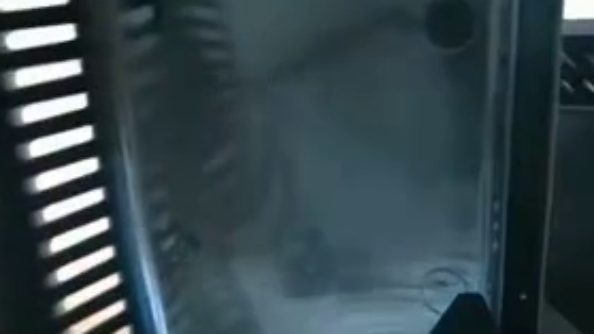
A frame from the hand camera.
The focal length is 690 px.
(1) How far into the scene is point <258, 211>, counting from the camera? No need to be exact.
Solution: 162 mm
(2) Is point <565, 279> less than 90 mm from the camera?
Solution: No
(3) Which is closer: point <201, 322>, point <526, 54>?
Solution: Point <526, 54>
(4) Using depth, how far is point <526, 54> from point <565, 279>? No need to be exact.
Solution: 154 mm
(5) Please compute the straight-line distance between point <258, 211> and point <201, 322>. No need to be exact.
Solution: 34 mm
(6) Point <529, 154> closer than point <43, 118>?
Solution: Yes
